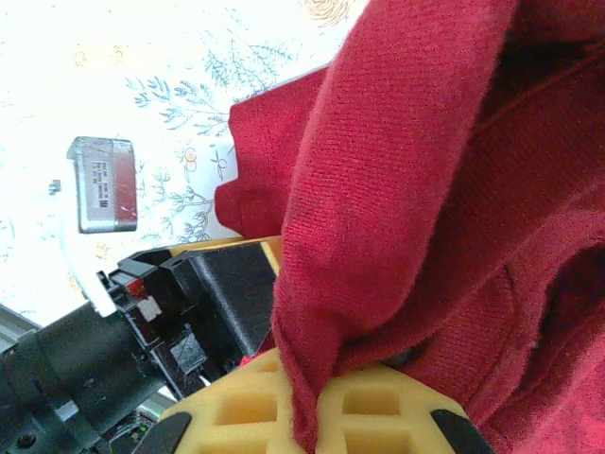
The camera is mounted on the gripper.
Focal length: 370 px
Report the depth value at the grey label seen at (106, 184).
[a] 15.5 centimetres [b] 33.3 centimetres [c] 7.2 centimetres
a
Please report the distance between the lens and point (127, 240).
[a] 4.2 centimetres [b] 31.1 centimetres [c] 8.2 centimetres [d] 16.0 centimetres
b
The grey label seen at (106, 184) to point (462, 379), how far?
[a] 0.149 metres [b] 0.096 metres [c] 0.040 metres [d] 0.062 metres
a
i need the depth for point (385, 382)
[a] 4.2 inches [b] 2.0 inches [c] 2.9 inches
c
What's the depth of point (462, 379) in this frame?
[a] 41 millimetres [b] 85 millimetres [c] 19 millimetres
b
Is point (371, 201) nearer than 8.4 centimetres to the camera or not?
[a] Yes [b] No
a
